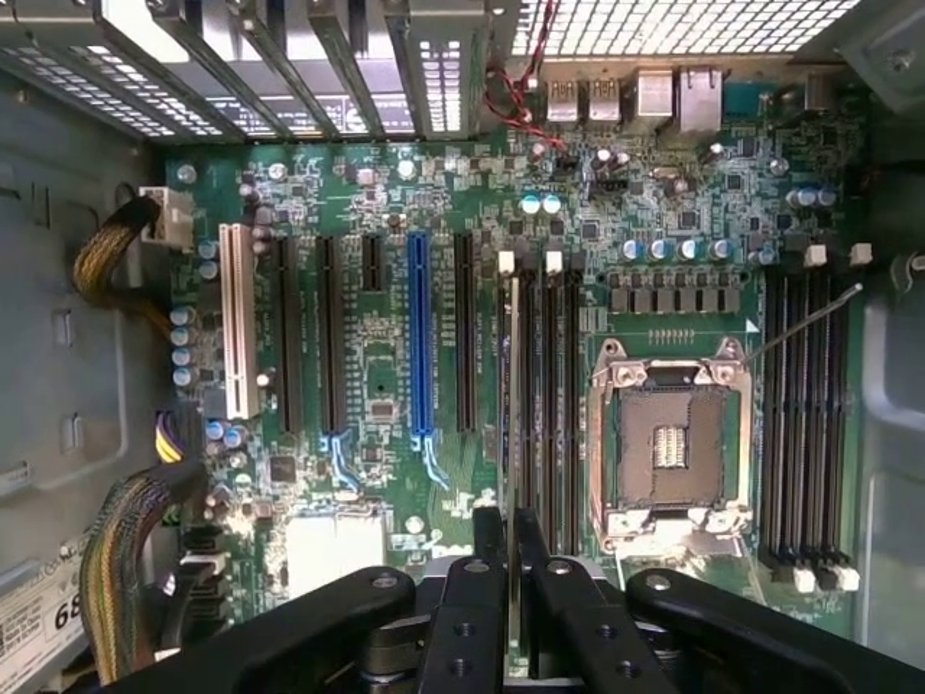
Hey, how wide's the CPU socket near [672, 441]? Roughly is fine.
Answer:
Somewhere near 0.08 meters.
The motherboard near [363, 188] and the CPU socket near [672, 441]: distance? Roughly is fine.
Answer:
About 0.18 meters apart.
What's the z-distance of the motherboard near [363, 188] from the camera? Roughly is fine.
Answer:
0.26 meters or so.
